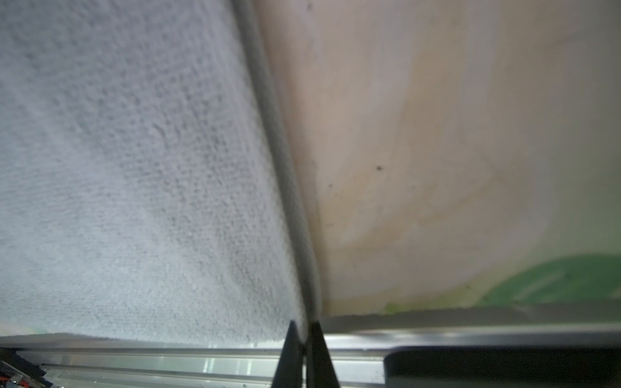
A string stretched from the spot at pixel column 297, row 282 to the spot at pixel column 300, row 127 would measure 5.2 cm.
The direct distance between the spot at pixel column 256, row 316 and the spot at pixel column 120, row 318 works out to 8.4 cm.
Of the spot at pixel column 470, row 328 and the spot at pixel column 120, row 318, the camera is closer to the spot at pixel column 470, row 328.
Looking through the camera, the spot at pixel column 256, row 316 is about 9.7 cm away.
